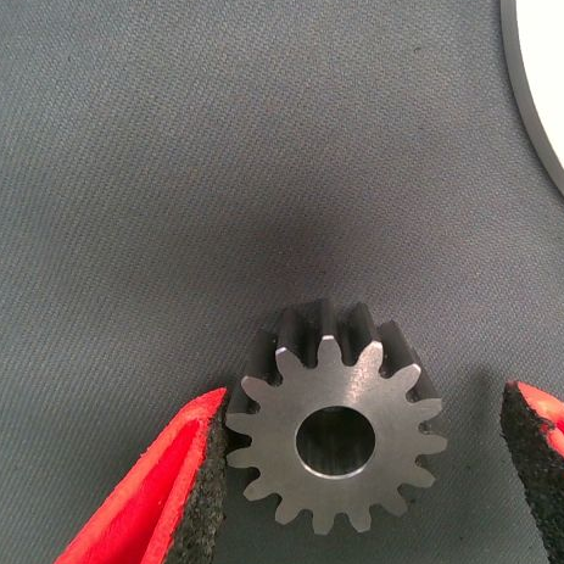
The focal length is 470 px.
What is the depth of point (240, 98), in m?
0.090
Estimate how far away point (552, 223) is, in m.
0.099
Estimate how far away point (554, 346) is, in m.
0.108
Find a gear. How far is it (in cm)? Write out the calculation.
Location: (355, 380)
Endpoints: (240, 385), (434, 453)
Size in the image = sqrt((434 - 240)**2 + (453 - 385)**2) = 206 px
Physical size ~ 3.8 cm
Distance = focal length * physical size / size in the image = 470 * 3.8 / 206 = 8.7 cm
